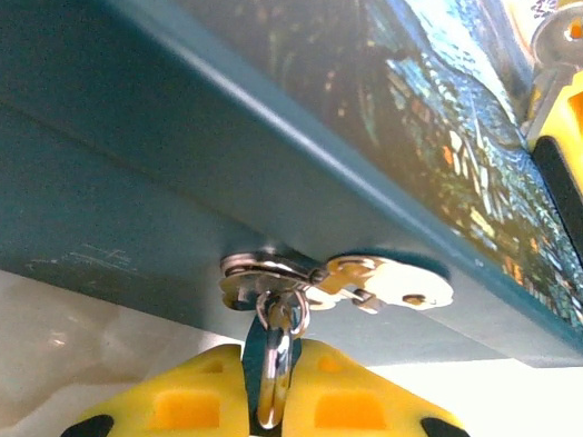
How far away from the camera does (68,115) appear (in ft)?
0.14

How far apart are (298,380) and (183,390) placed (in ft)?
0.06

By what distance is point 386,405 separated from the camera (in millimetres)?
69

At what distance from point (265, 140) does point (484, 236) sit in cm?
4.2

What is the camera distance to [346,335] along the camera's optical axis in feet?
0.41

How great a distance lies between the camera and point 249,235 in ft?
0.22

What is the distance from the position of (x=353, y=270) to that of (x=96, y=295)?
5.8 centimetres

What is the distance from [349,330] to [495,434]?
16.2 cm

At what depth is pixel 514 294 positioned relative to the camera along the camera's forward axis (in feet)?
0.24

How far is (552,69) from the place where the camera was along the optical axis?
0.10 metres

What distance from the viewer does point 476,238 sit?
67mm

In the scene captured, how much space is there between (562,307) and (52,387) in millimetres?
101

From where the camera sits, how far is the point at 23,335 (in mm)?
81

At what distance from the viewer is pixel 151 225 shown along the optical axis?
0.216ft

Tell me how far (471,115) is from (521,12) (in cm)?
69.0

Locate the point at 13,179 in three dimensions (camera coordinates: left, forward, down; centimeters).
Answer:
(3.8, 5.6, -0.5)

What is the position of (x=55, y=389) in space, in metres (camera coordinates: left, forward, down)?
(0.046, 0.083, 0.034)

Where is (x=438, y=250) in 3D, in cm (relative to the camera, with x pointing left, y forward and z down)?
(-2.0, 6.1, 0.4)
